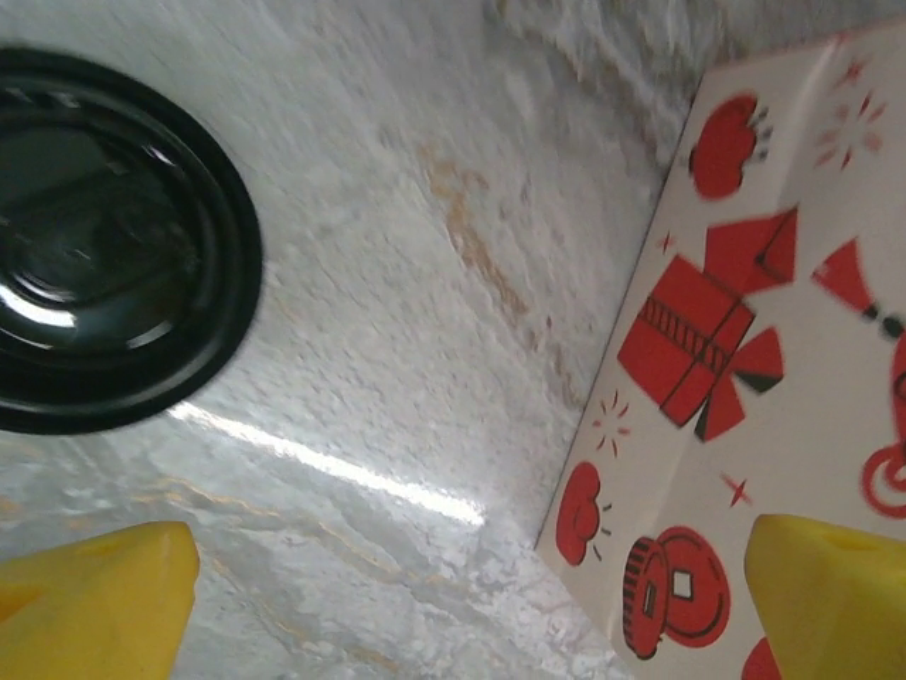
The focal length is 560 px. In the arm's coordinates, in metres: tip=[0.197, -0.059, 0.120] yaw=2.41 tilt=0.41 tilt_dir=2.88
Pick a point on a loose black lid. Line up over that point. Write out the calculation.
Loose black lid: at (99, 241)
Where the gripper would land: (350, 364)
Error right in the image ≈ -0.066 m
Error up in the image ≈ 0.046 m
Image right, in the arm's axes = (cos(yaw), sin(yaw)) = (cos(2.41), sin(2.41)) = (-0.744, 0.668)
Image up, in the arm's axes = (-sin(yaw), cos(yaw)) = (-0.668, -0.744)
Move = error right × image right + error up × image up = -0.066 × (-0.744, 0.668) + 0.046 × (-0.668, -0.744) = (0.018, -0.078) m
New position = tip + move = (0.197, -0.059) + (0.018, -0.078) = (0.215, -0.137) m
Distance to move = √(0.018² + (-0.078)²) = 0.080 m
Lined up before moving (within 0.02 m)? 0.080 ≥ 0.02, so no
